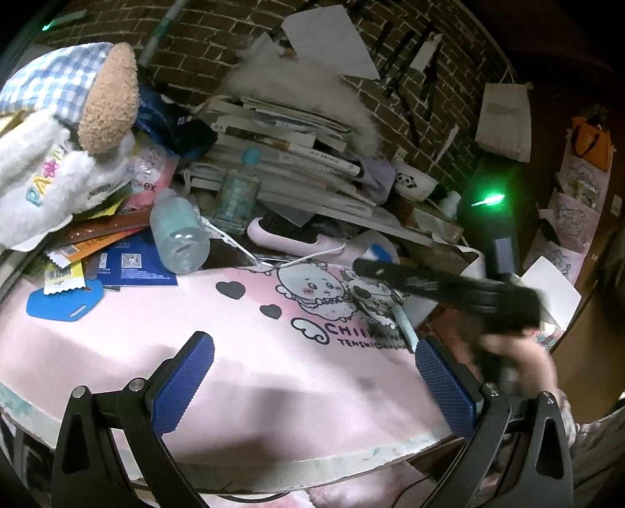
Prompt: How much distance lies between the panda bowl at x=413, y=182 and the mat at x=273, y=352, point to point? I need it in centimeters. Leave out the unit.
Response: 40.7

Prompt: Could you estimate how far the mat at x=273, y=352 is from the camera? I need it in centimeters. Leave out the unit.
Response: 17.9

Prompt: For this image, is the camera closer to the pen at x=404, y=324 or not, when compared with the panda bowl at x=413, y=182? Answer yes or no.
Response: Yes.

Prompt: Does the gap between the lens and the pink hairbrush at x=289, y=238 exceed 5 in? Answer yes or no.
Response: Yes.

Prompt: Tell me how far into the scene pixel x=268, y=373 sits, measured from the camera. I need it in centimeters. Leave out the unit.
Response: 16.0

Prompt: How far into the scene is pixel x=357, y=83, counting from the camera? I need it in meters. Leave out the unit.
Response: 0.533

